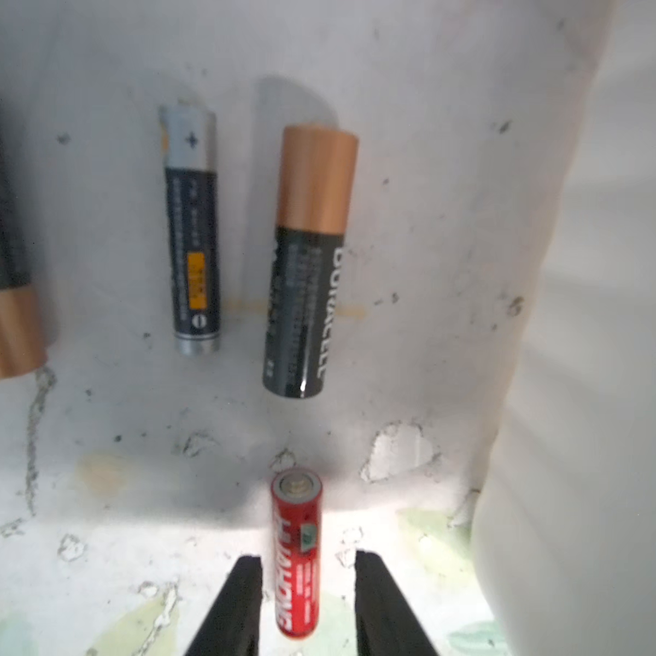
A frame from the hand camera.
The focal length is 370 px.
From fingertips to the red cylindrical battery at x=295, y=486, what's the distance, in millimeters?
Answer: 18
